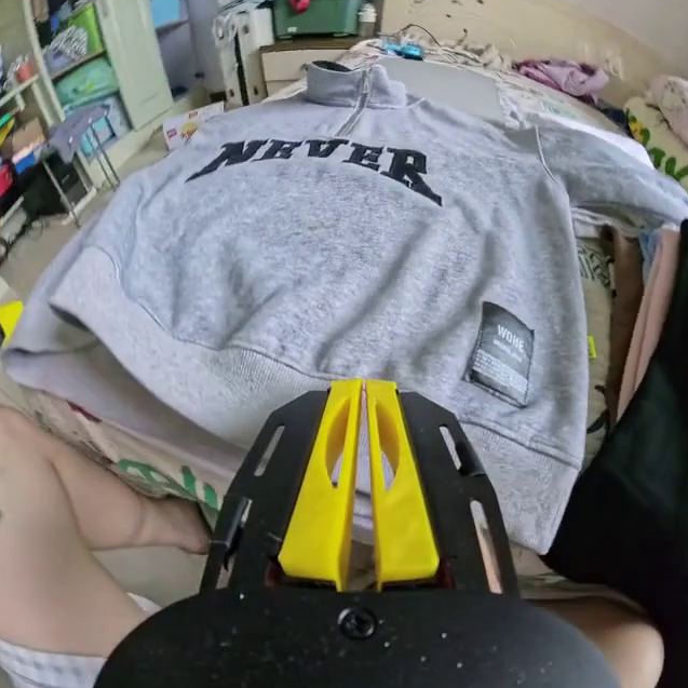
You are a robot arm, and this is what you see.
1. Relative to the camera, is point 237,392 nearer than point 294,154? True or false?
True.
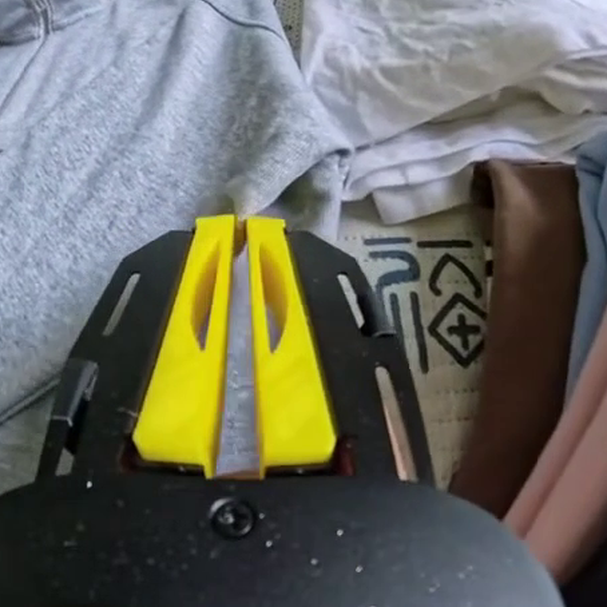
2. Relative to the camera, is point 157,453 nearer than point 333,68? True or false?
True.
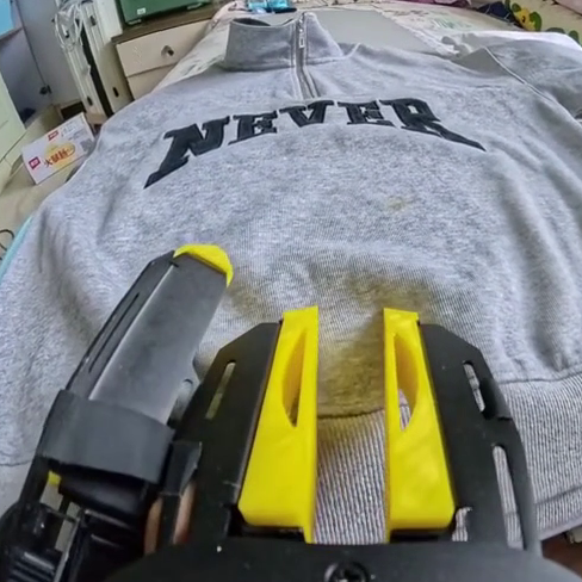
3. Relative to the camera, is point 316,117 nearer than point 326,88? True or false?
True.
